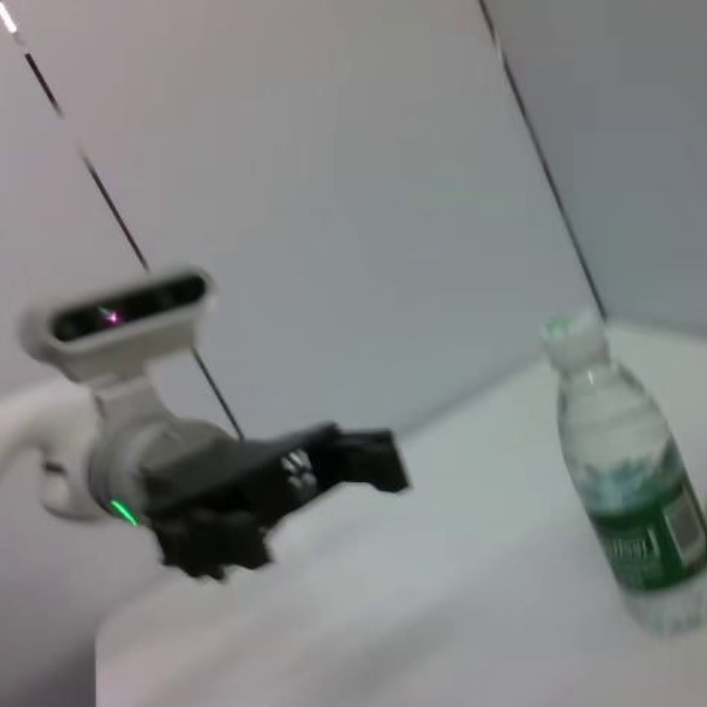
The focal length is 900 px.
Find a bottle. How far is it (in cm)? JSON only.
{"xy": [637, 507], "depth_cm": 47.4}
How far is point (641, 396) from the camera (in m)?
0.477
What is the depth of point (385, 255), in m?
0.918
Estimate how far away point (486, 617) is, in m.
0.589
